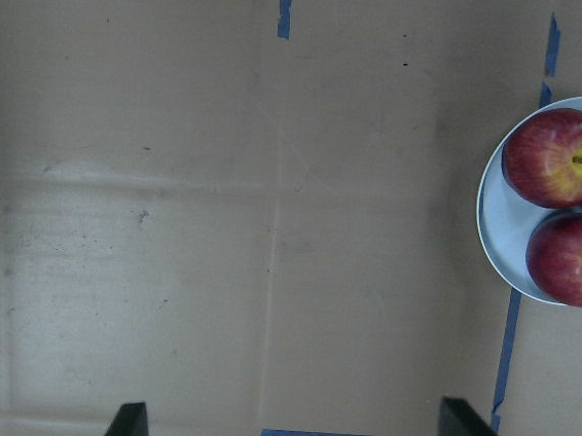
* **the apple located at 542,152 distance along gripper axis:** 211 millimeters
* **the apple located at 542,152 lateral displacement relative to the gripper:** Right by 202 millimeters
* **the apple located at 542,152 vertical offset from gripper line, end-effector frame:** Up by 103 millimeters
